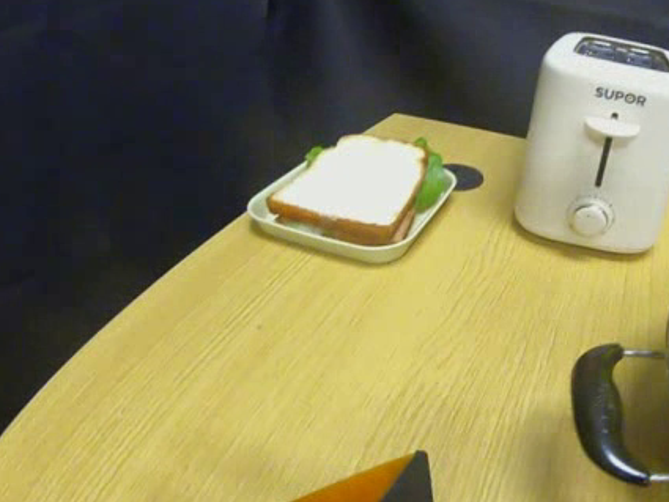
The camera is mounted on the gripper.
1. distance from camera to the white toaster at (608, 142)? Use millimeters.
283 mm
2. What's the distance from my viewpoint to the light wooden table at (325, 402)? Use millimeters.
251 mm
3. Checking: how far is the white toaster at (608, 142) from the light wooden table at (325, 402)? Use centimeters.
24.9 cm
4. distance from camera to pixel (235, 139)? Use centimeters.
69.0 cm
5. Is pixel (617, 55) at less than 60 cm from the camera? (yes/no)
yes
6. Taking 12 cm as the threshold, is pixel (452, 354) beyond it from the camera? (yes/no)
yes
